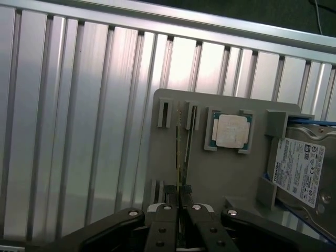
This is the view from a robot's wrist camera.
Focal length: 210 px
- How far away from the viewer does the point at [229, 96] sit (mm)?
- 281 millimeters or so.
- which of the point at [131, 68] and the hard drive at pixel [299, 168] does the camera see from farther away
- The point at [131, 68] lies farther out.
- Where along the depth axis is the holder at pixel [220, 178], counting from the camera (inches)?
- Somewhere near 11.4 inches.
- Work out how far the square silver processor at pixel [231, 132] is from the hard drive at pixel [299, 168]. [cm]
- I get 8.6 centimeters.
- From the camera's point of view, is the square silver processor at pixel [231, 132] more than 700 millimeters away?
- no
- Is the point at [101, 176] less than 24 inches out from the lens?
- yes
